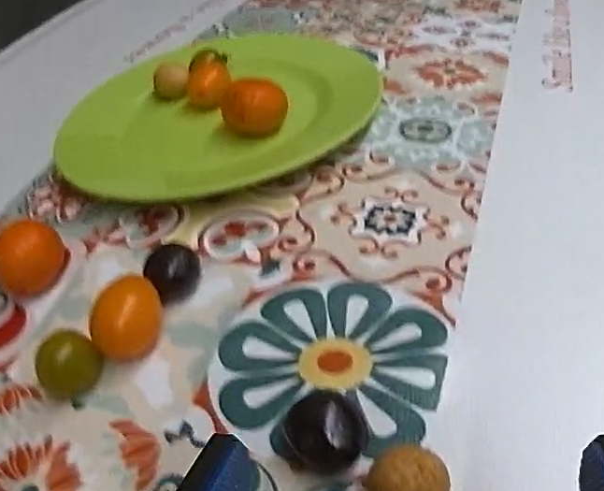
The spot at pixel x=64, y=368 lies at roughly 0.21 m from the camera.
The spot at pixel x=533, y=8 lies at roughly 0.51 m from the camera.
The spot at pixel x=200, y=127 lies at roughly 0.37 m from the camera.
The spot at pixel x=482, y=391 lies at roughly 0.20 m from the camera.
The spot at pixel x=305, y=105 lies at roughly 0.37 m from the camera.
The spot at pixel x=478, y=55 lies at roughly 0.42 m from the camera.
